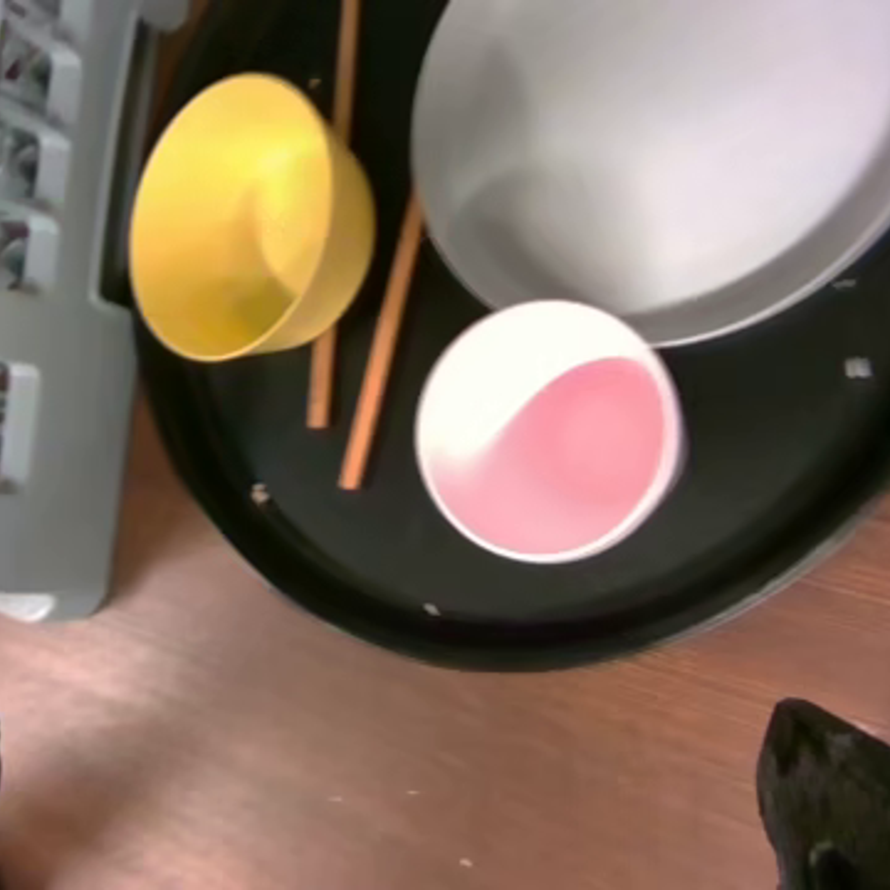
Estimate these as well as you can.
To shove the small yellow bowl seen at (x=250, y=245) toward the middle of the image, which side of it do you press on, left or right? Left.
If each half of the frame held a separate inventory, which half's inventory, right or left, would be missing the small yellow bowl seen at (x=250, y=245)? Right.
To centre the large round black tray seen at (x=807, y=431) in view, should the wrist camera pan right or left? Right.
